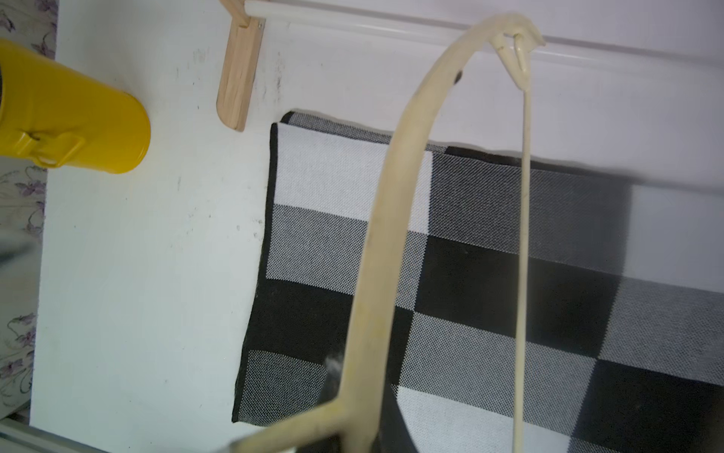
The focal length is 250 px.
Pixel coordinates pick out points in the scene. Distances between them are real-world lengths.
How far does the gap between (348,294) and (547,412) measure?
21.4 centimetres

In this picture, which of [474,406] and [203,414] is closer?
[474,406]

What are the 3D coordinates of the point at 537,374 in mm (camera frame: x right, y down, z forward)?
(169, 132, 238)

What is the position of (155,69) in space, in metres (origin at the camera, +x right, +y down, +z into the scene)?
(-0.235, -0.168, 0.295)

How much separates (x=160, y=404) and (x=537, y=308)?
0.437 m

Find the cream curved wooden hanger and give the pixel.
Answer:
(376, 298)

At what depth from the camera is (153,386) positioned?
311 mm

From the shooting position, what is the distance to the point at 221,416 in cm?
29.8

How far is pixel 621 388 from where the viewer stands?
228 millimetres

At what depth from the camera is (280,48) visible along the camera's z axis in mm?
273

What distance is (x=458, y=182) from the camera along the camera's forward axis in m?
0.243

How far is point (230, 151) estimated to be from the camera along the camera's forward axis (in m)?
0.286

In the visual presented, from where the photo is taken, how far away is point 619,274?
0.225 metres

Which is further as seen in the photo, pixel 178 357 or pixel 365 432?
pixel 178 357

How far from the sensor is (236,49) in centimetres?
26.8

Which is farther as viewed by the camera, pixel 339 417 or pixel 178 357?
pixel 178 357

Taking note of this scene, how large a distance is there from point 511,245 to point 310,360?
0.751ft

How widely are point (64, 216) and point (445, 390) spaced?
491 mm
